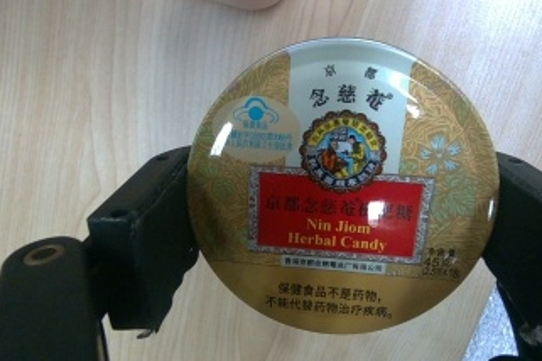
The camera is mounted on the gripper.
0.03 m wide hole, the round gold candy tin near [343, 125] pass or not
no

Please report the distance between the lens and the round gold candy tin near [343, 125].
7.7 cm

